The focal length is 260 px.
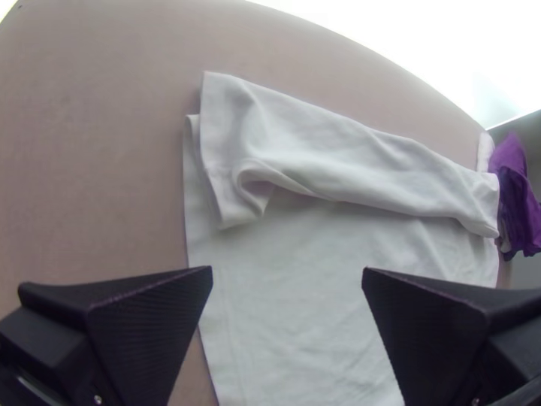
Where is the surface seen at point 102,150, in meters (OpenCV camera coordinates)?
(-0.133, -0.041, 0.171)

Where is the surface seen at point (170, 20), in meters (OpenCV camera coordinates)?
(-0.113, -0.201, 0.220)

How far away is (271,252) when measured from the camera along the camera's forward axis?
213mm

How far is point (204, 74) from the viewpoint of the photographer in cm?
20.5

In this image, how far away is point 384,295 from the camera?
8.5 cm

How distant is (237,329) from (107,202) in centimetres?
14.0

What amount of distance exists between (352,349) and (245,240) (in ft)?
0.523

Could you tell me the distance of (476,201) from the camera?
13.87 inches

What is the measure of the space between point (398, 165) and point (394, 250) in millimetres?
106

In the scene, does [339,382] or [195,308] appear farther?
[339,382]

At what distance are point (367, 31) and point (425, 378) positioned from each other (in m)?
0.608

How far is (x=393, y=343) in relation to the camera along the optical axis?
0.076 meters

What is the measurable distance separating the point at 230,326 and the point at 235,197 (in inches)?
3.95

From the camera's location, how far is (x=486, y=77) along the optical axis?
20.89 inches

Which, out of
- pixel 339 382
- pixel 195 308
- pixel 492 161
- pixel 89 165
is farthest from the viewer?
pixel 492 161

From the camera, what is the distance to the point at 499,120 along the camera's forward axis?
761 millimetres

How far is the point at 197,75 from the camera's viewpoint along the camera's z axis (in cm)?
22.0

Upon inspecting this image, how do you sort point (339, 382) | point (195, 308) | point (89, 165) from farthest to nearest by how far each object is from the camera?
point (339, 382)
point (89, 165)
point (195, 308)

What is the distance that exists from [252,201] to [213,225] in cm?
3.7

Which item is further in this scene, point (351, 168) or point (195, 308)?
point (351, 168)

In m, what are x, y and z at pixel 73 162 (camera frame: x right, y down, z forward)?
(-0.156, -0.032, 0.159)

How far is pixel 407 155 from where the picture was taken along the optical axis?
304mm
